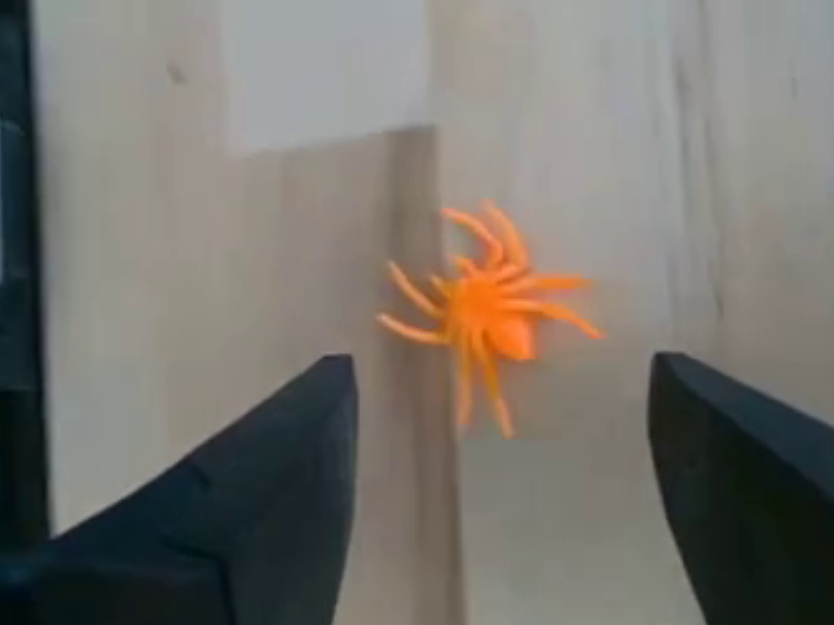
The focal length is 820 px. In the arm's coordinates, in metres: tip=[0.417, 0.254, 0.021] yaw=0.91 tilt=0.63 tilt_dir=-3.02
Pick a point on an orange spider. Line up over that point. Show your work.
Orange spider: at (488, 315)
Going straight down, the gripper lands at: (565, 378)
Error right in the picture ≈ -0.012 m
Error up in the picture ≈ 0.011 m
Picture right, in the arm's axes = (cos(yaw), sin(yaw)) = (cos(0.91), sin(0.91)) = (0.614, 0.790)
Picture up, in the arm's axes = (-sin(yaw), cos(yaw)) = (-0.790, 0.614)
Move = error right × picture right + error up × picture up = -0.012 × (0.614, 0.790) + 0.011 × (-0.790, 0.614) = (-0.016, -0.003) m
New position = tip + move = (0.417, 0.254) + (-0.016, -0.003) = (0.401, 0.251) m
Length of the move = √((-0.016)² + (-0.003)²) = 0.016 m
Lined up to begin with (within 0.02 m)? 0.016 < 0.02, so yes
